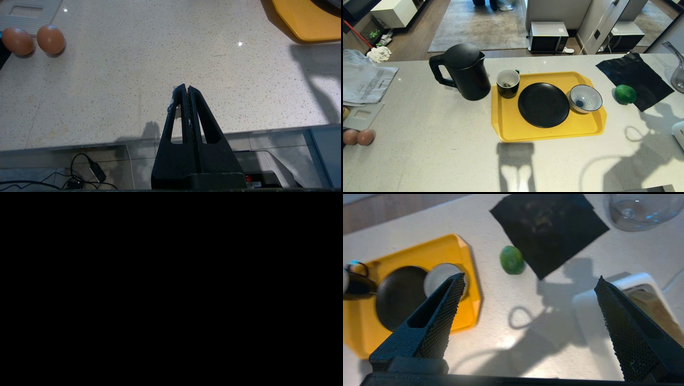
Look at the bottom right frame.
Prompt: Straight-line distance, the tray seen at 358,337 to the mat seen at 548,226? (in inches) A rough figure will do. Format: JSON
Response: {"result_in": 25}

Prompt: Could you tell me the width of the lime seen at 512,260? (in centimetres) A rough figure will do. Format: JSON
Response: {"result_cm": 6}

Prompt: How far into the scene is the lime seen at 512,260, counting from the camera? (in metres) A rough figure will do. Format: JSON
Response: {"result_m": 0.44}

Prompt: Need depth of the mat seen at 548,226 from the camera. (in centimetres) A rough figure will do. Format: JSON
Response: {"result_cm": 49}

